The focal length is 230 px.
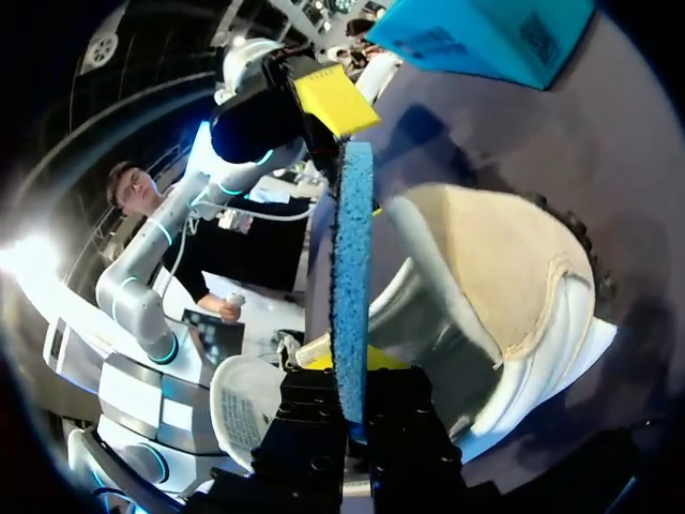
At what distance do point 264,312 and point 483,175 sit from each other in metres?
3.169

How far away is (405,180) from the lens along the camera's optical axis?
0.993 ft

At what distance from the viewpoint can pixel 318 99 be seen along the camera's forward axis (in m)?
0.087

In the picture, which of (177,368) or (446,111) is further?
(177,368)

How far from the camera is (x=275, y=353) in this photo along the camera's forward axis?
245.0 centimetres

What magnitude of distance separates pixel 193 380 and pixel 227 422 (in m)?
0.659

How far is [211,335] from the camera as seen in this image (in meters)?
2.209

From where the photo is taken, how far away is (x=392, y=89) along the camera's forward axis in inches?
18.68

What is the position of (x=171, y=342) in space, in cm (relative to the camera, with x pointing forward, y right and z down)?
(47.8, -56.3, 23.9)

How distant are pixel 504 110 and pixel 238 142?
10.21 inches

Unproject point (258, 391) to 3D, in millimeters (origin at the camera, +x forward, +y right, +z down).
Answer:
(97, -53, 68)

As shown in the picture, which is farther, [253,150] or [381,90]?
[381,90]

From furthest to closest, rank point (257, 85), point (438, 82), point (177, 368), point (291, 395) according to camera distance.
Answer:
point (177, 368)
point (438, 82)
point (257, 85)
point (291, 395)

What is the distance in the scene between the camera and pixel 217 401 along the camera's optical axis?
0.072 m

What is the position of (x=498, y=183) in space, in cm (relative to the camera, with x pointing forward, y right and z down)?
(15.6, 11.9, -6.8)

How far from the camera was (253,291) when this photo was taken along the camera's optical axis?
2957 millimetres

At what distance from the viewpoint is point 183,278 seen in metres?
0.704

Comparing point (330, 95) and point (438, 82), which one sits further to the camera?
point (438, 82)

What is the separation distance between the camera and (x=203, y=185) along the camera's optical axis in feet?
1.657

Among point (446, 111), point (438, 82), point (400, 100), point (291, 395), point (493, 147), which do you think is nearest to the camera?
point (291, 395)

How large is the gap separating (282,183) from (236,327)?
10.074ft

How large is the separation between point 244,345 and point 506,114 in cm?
301.4

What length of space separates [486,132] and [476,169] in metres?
0.047
